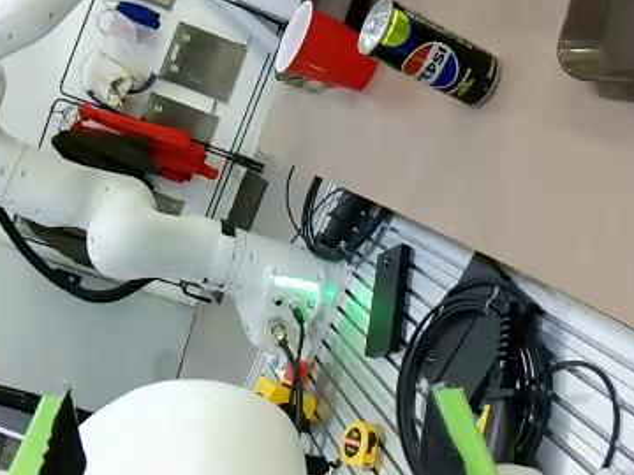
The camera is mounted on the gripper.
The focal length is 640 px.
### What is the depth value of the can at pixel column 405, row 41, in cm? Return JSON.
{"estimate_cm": 47.7}

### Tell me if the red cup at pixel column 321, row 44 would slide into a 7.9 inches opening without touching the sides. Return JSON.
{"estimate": true}

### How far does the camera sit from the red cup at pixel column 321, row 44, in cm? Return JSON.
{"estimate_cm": 75.4}

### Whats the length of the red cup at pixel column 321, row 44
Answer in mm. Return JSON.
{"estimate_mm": 127}

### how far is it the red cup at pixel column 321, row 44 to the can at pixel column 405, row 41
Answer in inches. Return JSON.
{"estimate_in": 11.3}

